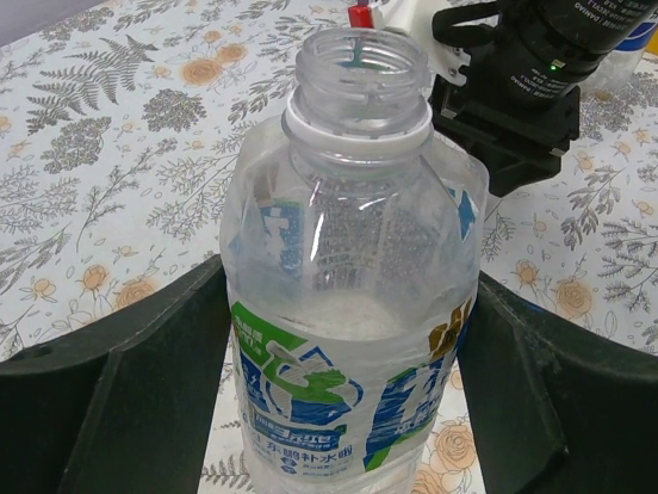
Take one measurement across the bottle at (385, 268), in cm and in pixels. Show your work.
True size ≈ 6.1 cm
Endpoints: (222, 252), (476, 278)
Size in pixels = √((476 - 222)² + (278 - 252)²) = 255 px
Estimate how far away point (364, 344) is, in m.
0.10
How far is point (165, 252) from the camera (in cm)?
37.0
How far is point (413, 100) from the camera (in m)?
0.09
